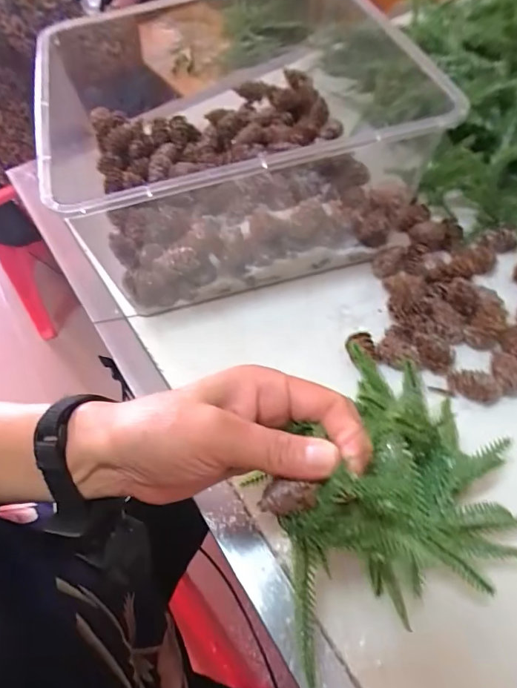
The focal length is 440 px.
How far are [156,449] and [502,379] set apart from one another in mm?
271

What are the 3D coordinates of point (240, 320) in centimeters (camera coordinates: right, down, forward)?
(-1.8, -2.0, 41.1)

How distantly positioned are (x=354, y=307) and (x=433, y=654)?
0.260m

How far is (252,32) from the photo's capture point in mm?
1140

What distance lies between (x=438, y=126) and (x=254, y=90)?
0.288 metres

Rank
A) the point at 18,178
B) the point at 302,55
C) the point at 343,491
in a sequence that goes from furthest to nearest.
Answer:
the point at 302,55, the point at 18,178, the point at 343,491

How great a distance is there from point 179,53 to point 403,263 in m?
0.998

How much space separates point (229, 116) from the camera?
51.3cm

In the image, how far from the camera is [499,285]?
425 millimetres

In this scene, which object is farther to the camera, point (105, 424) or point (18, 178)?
point (18, 178)

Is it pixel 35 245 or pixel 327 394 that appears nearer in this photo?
pixel 327 394

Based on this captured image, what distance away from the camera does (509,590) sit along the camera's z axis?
0.919ft

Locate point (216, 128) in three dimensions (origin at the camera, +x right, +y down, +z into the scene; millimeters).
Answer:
(-49, -242, 512)

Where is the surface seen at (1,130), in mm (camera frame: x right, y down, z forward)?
(-529, -436, 900)

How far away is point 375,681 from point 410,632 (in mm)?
35

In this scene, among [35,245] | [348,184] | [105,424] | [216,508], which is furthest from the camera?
[35,245]

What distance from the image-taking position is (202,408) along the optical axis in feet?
0.662

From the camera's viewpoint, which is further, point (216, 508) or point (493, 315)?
point (493, 315)

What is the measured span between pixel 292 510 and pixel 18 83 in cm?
97.3

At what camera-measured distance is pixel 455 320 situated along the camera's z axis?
376 mm

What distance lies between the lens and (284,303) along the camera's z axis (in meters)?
0.417

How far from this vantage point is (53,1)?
74.9 cm

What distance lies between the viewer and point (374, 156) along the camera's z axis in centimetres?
53.5
